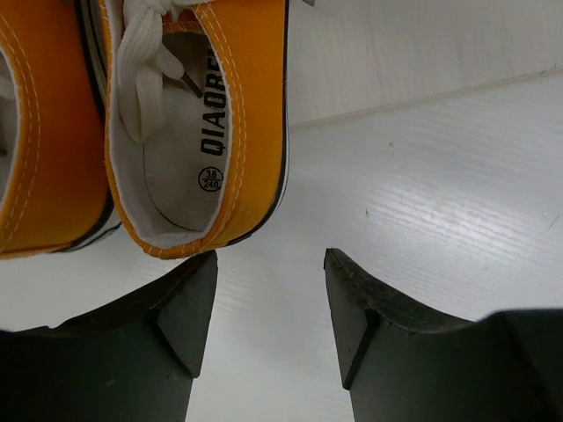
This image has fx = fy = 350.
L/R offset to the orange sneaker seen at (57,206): 70 mm to the left
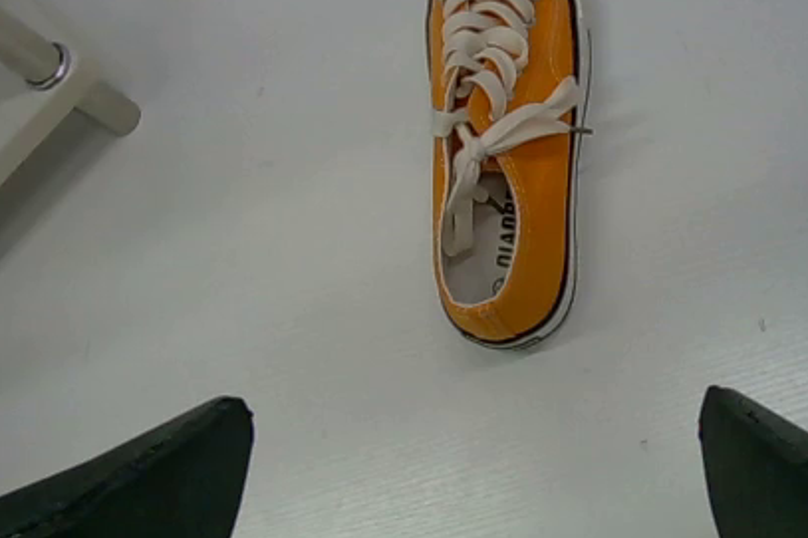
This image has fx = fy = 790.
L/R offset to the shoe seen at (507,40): 10 mm to the right
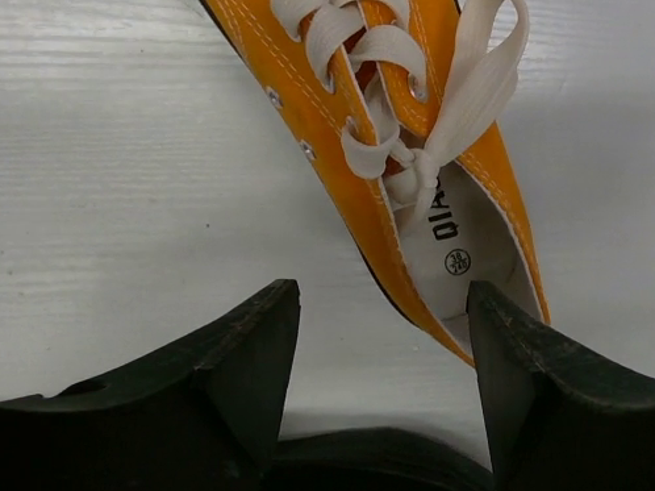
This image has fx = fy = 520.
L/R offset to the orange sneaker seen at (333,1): 12 mm to the left
